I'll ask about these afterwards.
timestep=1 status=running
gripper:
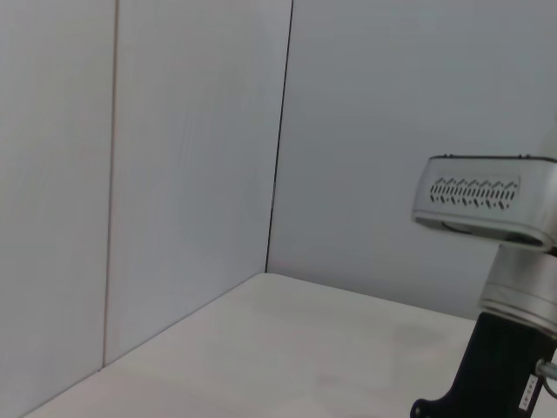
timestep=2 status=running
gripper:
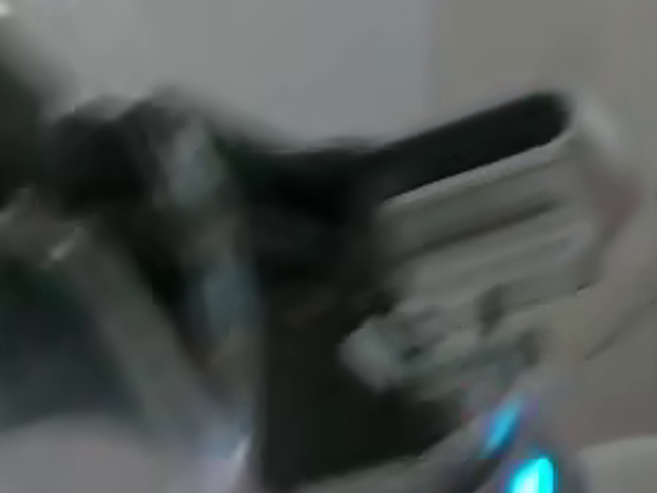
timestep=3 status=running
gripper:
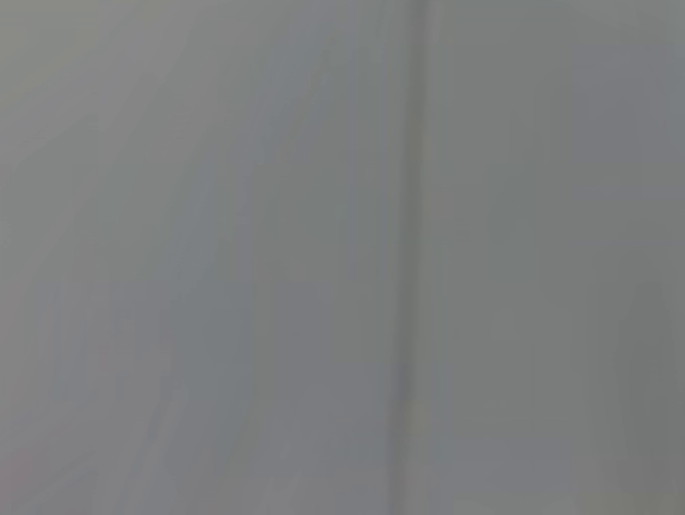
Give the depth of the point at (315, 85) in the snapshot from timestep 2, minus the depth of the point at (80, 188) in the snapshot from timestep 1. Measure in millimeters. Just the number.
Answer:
298
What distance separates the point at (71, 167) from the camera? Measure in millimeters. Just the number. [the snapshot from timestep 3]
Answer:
374
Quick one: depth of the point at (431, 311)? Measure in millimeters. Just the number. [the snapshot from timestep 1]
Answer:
748
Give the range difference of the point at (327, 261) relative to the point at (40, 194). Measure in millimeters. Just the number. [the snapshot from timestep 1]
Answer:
381
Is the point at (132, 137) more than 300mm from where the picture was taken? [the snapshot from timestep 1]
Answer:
Yes.
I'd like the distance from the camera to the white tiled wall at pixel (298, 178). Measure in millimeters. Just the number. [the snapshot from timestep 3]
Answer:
460
